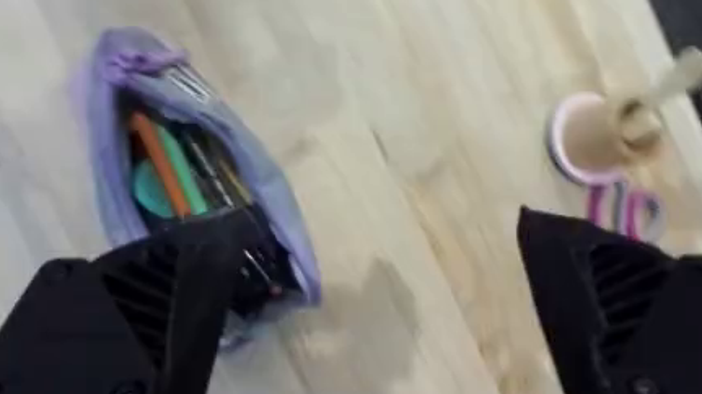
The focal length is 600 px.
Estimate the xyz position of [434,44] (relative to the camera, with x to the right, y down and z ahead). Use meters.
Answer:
(0.069, -0.127, 0.489)

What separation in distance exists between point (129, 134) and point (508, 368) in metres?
0.338

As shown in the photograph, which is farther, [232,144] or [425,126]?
[425,126]

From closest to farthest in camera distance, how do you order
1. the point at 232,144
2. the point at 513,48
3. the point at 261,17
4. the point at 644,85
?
the point at 232,144 → the point at 261,17 → the point at 513,48 → the point at 644,85

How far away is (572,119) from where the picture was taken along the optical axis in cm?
49.5

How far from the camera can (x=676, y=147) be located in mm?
554

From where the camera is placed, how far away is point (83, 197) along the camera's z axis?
1.334ft

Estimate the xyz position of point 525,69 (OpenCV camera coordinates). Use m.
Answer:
(0.153, -0.112, 0.512)

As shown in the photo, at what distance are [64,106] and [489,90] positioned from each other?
0.324 m

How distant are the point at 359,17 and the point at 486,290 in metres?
0.244

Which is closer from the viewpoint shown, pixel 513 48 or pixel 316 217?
pixel 316 217

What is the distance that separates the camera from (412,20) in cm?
48.5

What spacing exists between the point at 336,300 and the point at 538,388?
18.9cm

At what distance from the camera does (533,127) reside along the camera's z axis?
1.672ft

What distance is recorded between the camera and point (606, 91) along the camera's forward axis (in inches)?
21.04

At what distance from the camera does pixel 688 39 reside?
168.4 centimetres

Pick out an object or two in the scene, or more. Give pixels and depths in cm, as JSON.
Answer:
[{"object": "peg stand", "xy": [605, 129], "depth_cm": 45.2}]

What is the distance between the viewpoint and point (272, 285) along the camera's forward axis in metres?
0.400
